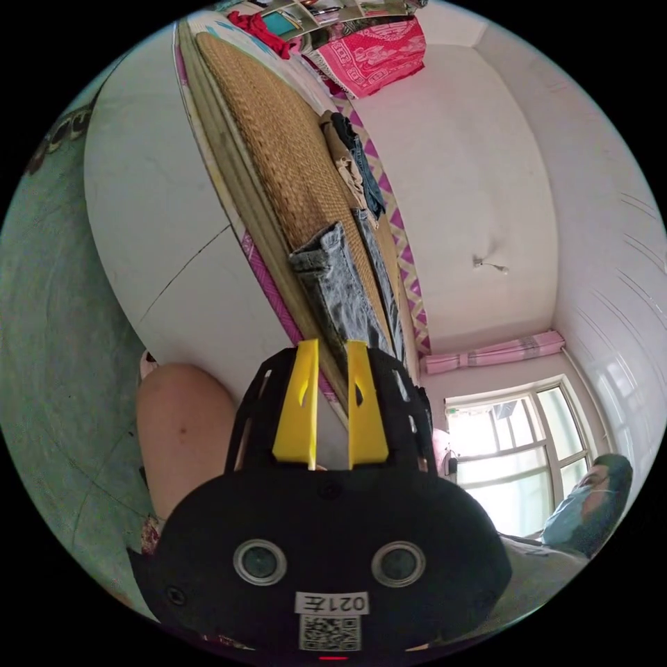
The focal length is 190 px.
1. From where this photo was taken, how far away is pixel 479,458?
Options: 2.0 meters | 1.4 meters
2.0 meters
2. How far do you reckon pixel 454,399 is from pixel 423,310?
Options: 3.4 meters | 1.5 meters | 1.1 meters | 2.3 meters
1.5 meters
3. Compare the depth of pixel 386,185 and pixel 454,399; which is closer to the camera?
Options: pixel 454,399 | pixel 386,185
pixel 386,185
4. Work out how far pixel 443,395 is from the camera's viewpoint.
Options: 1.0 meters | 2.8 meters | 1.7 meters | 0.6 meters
2.8 meters
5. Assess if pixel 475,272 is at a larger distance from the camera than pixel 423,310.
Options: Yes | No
No
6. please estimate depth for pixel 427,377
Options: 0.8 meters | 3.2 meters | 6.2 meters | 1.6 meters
3.2 meters
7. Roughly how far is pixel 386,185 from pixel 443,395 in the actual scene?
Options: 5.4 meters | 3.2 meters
3.2 meters
